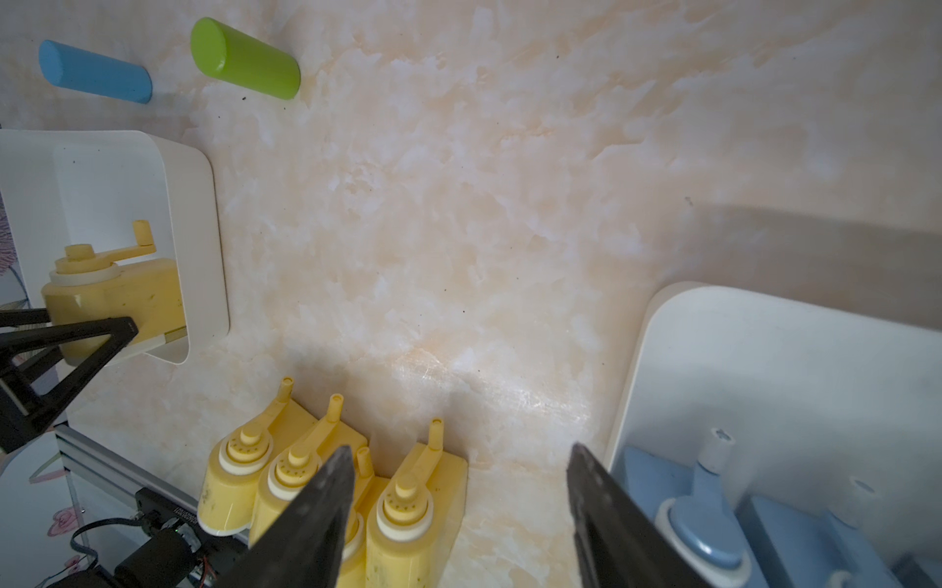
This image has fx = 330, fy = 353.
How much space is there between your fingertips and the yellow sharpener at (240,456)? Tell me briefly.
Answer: About 0.227 m straight-line.
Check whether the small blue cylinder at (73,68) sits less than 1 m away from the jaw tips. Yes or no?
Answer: Yes.
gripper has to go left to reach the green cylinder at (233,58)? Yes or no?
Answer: Yes.
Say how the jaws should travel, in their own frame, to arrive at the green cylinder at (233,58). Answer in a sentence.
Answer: In the gripper's frame, the offset from the fingertips to the green cylinder at (233,58) is 0.138 m to the left, 0.112 m up and 0.168 m forward.
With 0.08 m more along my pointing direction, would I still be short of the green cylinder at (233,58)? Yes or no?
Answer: Yes.
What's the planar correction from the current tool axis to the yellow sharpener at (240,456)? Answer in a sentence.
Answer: In gripper coordinates, pointing the fingers straight at the yellow sharpener at (240,456) calls for a shift of 0.162 m to the left and 0.125 m down.
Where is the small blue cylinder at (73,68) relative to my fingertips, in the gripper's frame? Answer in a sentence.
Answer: Move 0.297 m to the left, 0.113 m up and 0.225 m forward.
